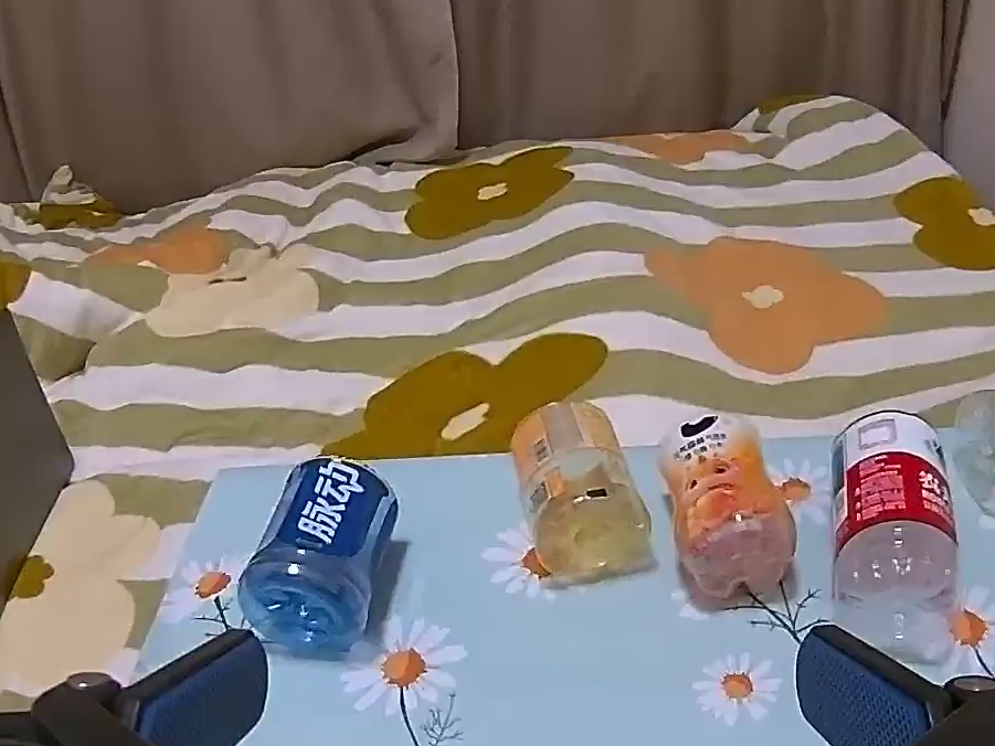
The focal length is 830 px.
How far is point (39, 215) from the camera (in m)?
1.371
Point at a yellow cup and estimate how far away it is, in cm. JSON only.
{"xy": [579, 496], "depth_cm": 39.8}
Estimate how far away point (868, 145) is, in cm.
121.6
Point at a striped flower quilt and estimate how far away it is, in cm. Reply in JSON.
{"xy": [505, 258], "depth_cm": 105.7}
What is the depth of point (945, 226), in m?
1.035
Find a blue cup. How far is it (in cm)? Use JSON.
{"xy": [323, 556], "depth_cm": 37.9}
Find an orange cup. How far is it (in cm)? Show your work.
Pixel: (728, 512)
Edges: (673, 519), (792, 496)
Apparent span = √((792 - 673)² + (519 - 496)²) = 121 px
Actual span ≈ 6.1 cm
Distance from the camera = focal length × actual span / apparent span = 830 × 6.1 / 121 = 41.8 cm
